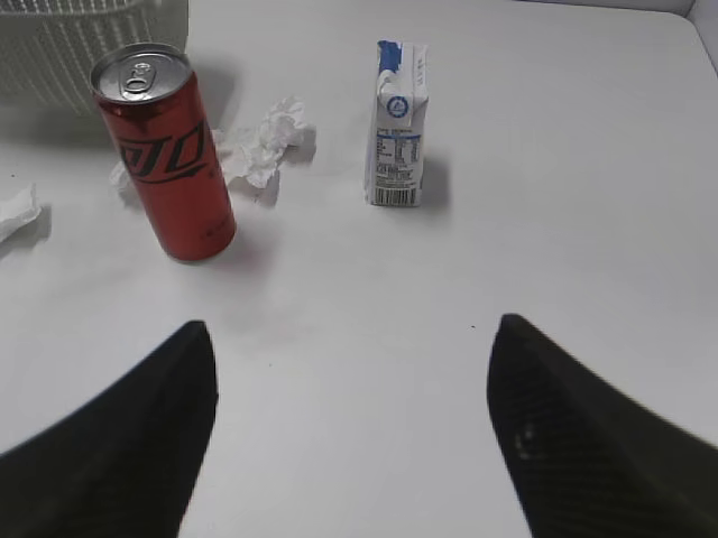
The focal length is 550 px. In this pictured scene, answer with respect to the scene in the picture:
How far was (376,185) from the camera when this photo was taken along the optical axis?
1.353ft

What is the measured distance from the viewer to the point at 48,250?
39.5cm

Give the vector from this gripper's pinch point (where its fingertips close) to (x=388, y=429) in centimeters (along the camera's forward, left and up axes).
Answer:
(19.8, -1.7, -7.9)

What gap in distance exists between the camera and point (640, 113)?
504mm

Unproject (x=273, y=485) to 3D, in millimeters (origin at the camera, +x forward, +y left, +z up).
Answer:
(299, 48, -128)

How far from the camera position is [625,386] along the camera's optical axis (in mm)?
339

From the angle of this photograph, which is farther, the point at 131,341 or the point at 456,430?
the point at 131,341

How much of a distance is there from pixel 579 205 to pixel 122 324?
0.34 metres

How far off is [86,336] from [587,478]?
34.5 cm

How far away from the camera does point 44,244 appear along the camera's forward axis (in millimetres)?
398

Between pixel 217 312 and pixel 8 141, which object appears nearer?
pixel 217 312

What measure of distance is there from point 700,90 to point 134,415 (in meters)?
0.60

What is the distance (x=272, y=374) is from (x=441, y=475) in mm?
115

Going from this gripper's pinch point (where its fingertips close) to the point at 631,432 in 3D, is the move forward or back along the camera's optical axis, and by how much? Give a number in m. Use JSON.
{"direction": "back", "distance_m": 0.045}

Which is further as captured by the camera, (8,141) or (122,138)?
(8,141)

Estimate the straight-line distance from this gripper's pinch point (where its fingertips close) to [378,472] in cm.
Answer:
20.7

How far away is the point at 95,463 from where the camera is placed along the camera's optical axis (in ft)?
0.23

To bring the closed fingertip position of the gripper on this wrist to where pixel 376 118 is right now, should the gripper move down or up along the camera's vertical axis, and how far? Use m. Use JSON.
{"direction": "up", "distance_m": 0.112}

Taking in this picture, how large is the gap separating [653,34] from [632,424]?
2.067 ft

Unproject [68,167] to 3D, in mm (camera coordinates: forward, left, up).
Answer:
(447, 236, 65)

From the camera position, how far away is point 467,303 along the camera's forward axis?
1.228 feet

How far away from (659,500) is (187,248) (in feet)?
1.16

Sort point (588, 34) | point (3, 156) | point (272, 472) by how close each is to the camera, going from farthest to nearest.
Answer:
1. point (588, 34)
2. point (3, 156)
3. point (272, 472)

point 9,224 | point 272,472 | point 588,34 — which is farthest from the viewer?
point 588,34

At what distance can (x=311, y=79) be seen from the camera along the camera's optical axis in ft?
1.74

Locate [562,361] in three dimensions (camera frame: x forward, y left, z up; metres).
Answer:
(0.097, -0.035, -0.020)

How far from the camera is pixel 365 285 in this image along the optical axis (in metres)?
0.38
